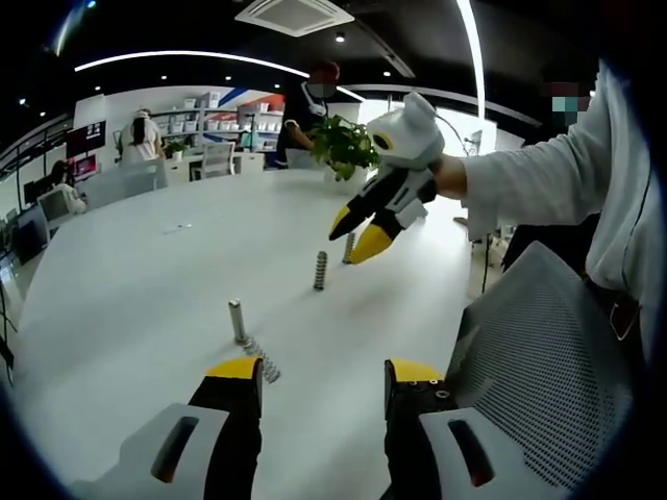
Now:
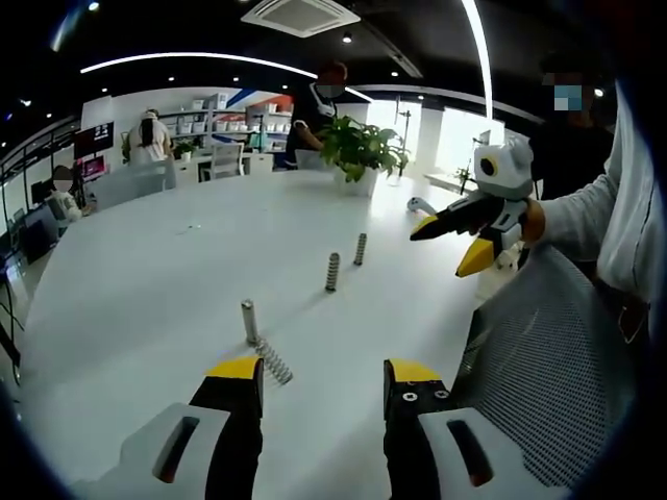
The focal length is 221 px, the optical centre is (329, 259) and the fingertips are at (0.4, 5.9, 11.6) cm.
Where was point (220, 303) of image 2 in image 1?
[210, 303]
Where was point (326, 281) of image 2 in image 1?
[315, 280]
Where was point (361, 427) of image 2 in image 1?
[358, 427]
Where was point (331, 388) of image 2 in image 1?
[321, 386]
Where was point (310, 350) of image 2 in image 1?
[298, 348]
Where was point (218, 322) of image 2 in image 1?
[208, 321]
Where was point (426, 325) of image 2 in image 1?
[418, 324]
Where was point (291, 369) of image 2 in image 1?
[278, 367]
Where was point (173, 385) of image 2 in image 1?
[165, 385]
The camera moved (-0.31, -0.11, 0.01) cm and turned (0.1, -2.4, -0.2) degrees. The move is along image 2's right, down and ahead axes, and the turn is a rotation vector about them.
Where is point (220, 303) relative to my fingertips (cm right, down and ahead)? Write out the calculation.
Same point in image 1: (210, 303)
Lens distortion: too large to triangulate
Depth by eye: about 26.5 cm
Right of the camera: about -14.5 cm
Down from the camera: about 5.8 cm
From the fingertips = (right, down, depth) - fingertips = (-14.5, 5.8, 26.5) - (0.4, 5.9, 11.6) = (-14.9, -0.1, 14.9) cm
Is that point where the fingertips would close? no
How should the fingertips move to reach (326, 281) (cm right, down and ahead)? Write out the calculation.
Same point in image 1: (315, 280)
Lens distortion: small
Corrected for the turn = (315, 280) rotated by (-0.1, 2.4, 0.2) degrees = (324, 280)
Parallax in x = 324 - 326 = -2 px, too small to triangulate
Depth by eye: about 31.1 cm
Right of the camera = (x - centre x) * depth / focal length = (326 - 329) * 31.1 / 221 = -0.4 cm
Down from the camera = (y - centre y) * depth / focal length = (281 - 259) * 31.1 / 221 = 3.1 cm
From the fingertips = (right, down, depth) - fingertips = (-0.4, 3.1, 31.1) - (0.4, 5.9, 11.6) = (-0.8, -2.8, 19.5) cm
Is that point where the fingertips would close? no
